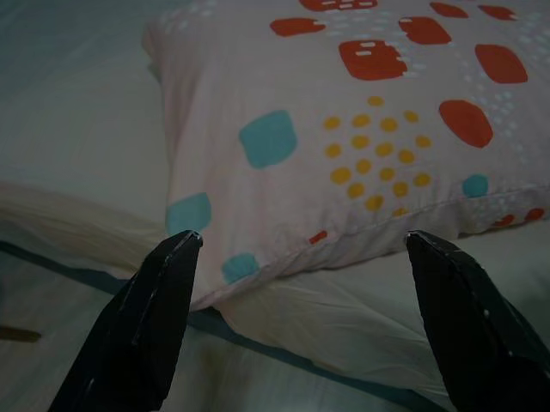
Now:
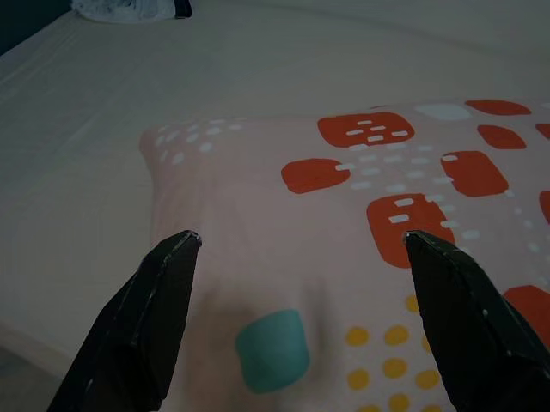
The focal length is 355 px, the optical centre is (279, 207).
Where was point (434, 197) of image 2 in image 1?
[391, 43]
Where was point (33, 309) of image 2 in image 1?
[56, 179]
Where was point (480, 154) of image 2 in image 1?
[431, 19]
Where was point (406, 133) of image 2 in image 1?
[370, 3]
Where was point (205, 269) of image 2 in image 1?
[213, 90]
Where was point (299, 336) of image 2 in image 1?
[288, 126]
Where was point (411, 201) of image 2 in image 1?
[373, 44]
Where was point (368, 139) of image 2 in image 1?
[340, 6]
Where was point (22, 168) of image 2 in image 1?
[29, 79]
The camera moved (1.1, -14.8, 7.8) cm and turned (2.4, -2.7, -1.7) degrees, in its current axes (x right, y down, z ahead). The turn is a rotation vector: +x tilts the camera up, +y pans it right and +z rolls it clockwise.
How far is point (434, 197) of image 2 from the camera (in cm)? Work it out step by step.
In image 1: (391, 43)
Lens distortion: small
Corrected for the turn = (391, 43) rotated by (-2.4, 2.7, 1.7) degrees = (412, 62)
Parallax in y = 62 − 197 = -135 px
Pixels from centre = 62 − 207 = -145 px
Depth = (focal length × move down − pixels from centre × move ahead) / parallax = (355 × (-14.8) − (-145) × 7.8) / (-135) = (-5254 − (-1131)) / (-135) = -4123 / (-135) = 30.5 cm
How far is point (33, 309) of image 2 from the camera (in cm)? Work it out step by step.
In image 1: (56, 179)
Lens distortion: small
Corrected for the turn = (56, 179) rotated by (-2.4, 2.7, 1.7) degrees = (80, 188)
Parallax in y = 188 − 309 = -121 px
Pixels from centre = 188 − 207 = -19 px
Depth = (focal length × move down − pixels from centre × move ahead) / parallax = (355 × (-14.8) − (-19) × 7.8) / (-121) = (-5254 − (-148.2)) / (-121) = -5105.8 / (-121) = 42.2 cm
